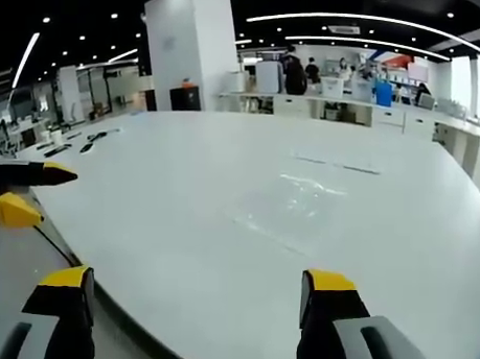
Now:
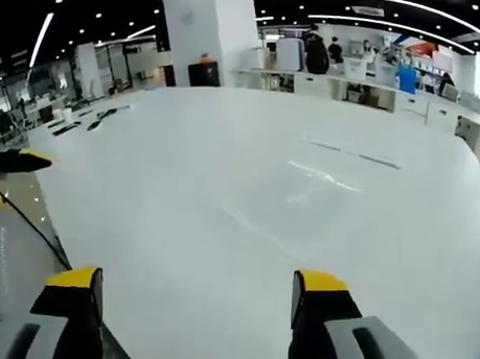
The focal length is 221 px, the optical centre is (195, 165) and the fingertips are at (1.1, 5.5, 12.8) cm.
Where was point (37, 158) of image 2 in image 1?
[62, 171]
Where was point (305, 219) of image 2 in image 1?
[302, 221]
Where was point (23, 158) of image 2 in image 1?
[48, 171]
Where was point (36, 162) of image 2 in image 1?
[61, 175]
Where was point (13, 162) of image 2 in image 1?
[37, 175]
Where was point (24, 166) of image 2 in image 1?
[49, 180]
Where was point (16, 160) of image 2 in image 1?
[41, 173]
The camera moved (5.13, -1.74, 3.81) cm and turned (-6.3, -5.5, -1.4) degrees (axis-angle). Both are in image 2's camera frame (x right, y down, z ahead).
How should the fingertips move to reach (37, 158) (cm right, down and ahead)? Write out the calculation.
Match in image 1: (62, 171)
Lens distortion: too large to triangulate
Estimated depth ≈ 22.9 cm
Right of the camera ≈ -20.2 cm
Down from the camera ≈ -1.0 cm
From the fingertips = (right, down, depth) - fingertips = (-20.2, -1.0, 22.9) - (1.1, 5.5, 12.8) = (-21.3, -6.5, 10.1) cm
Would closing now pinch that exact spot? no
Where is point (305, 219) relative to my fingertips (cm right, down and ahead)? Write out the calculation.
Match in image 1: (302, 221)
Lens distortion: noticeable, but triangulation still works here
With the camera's turn undone = (302, 221) rotated by (6.3, 5.5, 1.4) degrees = (326, 201)
Parallax in x = 326 - 305 = 21 px
Pixels from centre = 326 - 195 = 131 px
Depth = (focal length * move right - pixels from centre * move ahead) / parallax = (221 * 5.13 - 131 * 3.81) / 21 = (1133.73 - 499.11) / 21 = 634.62 / 21 = 30.2 cm
Right of the camera ≈ 16.9 cm
Down from the camera ≈ 8.3 cm
From the fingertips = (right, down, depth) - fingertips = (16.9, 8.3, 30.2) - (1.1, 5.5, 12.8) = (15.8, 2.8, 17.4) cm
Would closing now pinch that exact spot? no
